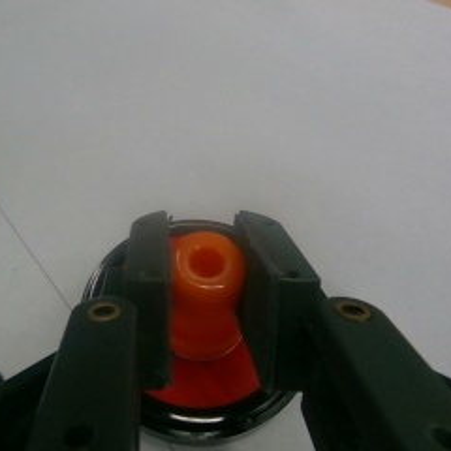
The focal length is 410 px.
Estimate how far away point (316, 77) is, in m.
0.212
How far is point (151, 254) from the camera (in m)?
0.086
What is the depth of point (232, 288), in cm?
9.1
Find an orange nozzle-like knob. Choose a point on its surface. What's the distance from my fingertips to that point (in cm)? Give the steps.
Where the fingertips would meet: pixel (198, 256), depth ≈ 11.2 cm
Orange nozzle-like knob: pixel (207, 256), depth ≈ 9.6 cm
Ahead = object depth − fingertip depth = 9.6 − 11.2 = -1.6 cm
Right of the fingertips ≈ 0.1 cm
Down from the fingertips ≈ -0.1 cm
Distance = √(ahead² + right² + down²) = √((-1.6)² + 0.1² + (-0.1)²) = 1.6 cm
